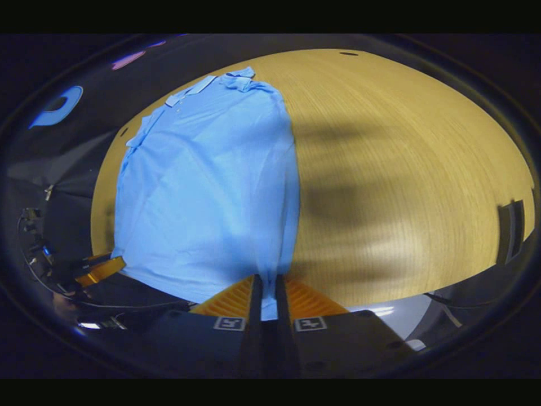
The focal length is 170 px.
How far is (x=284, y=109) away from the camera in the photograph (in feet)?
0.655

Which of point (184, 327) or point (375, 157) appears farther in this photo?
point (375, 157)

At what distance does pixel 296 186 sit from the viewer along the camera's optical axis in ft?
0.554

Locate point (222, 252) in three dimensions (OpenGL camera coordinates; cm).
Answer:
(-5.4, -6.2, -17.8)

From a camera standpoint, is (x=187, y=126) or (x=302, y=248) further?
(x=187, y=126)

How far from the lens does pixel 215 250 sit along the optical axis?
0.597ft

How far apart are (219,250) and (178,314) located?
4.71 inches

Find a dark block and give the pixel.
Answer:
(511,231)

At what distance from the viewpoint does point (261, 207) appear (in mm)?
174

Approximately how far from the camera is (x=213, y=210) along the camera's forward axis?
7.72 inches

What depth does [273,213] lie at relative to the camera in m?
0.167

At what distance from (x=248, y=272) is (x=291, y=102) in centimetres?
25.6

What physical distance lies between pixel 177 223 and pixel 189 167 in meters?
0.095

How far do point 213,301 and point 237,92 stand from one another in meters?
0.362

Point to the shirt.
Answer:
(206, 186)

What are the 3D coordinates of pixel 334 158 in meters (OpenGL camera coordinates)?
(0.065, 0.053, -0.159)

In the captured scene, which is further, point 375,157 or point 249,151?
point 249,151

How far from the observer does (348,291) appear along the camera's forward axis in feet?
0.409

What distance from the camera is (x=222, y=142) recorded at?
21.9 centimetres
